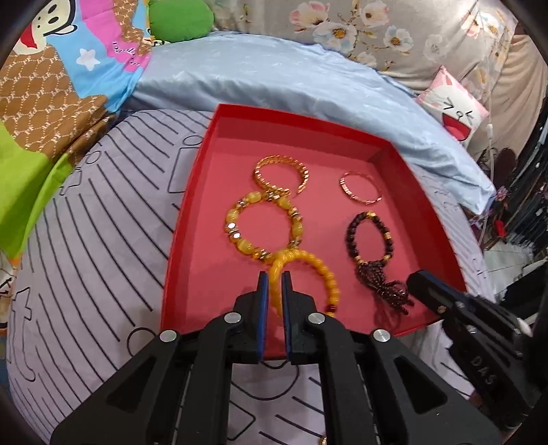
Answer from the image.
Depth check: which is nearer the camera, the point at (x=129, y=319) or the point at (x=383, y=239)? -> Looking at the point at (x=129, y=319) and the point at (x=383, y=239), the camera sits closer to the point at (x=129, y=319).
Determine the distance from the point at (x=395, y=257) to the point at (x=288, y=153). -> Straight-line distance, the point at (x=395, y=257) to the point at (x=288, y=153): 0.175 m.
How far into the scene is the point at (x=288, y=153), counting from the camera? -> The depth of the point at (x=288, y=153) is 0.252 m.
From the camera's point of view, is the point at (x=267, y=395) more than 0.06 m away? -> Yes.
